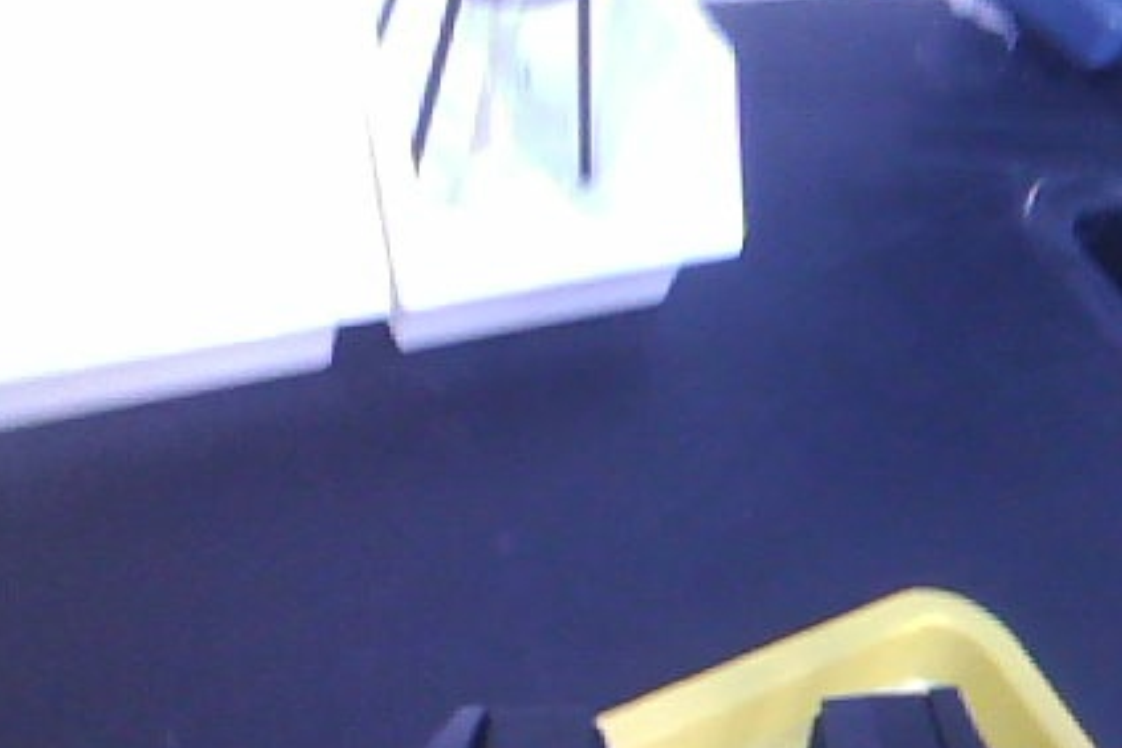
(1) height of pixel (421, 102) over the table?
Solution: Its height is 7.6 cm.
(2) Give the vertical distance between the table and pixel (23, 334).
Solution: It's 6.3 cm up.
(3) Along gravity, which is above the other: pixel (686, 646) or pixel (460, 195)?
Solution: Pixel (460, 195) is higher.
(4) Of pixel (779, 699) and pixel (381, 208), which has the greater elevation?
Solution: It's pixel (381, 208).
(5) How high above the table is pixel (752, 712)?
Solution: Its height is 2.5 cm.
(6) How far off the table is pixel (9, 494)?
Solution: Its height is 0.0 cm.
